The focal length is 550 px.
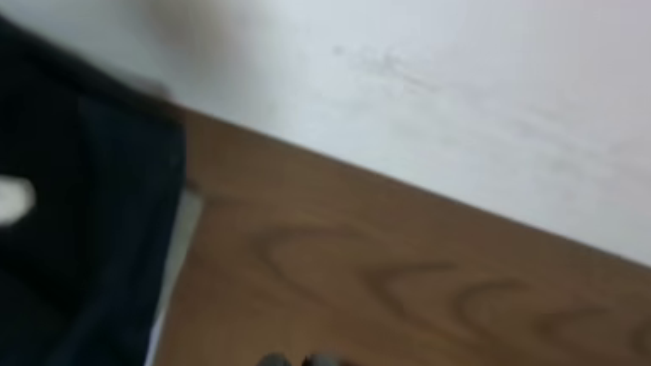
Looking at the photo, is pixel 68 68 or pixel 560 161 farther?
pixel 560 161

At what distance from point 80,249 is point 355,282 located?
0.238m

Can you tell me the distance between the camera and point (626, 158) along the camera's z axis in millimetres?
435

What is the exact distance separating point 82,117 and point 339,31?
0.168 meters

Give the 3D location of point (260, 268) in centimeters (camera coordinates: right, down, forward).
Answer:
(-5.3, 6.9, 44.5)

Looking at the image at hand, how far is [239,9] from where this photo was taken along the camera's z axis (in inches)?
13.36

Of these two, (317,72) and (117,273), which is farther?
(317,72)

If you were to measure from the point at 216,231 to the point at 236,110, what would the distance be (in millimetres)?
100

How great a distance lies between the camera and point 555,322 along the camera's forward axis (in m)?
0.564

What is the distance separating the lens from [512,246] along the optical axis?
0.573 meters

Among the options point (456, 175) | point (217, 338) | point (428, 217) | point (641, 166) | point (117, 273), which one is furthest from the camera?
point (428, 217)

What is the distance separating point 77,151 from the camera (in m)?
0.322

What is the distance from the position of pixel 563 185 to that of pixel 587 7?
22.1 cm

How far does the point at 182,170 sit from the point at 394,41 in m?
0.157

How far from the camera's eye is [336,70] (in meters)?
0.382

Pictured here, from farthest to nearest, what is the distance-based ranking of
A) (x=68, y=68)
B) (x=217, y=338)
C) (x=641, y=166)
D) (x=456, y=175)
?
(x=456, y=175) → (x=641, y=166) → (x=217, y=338) → (x=68, y=68)

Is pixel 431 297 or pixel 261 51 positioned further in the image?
pixel 431 297

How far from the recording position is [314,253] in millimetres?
471

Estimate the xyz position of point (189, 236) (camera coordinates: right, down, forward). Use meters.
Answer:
(-0.100, 0.039, 0.399)

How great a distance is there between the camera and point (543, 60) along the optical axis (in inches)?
13.51

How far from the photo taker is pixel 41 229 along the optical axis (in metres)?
0.305

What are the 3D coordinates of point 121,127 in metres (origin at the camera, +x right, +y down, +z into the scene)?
(-0.128, -0.034, 0.338)
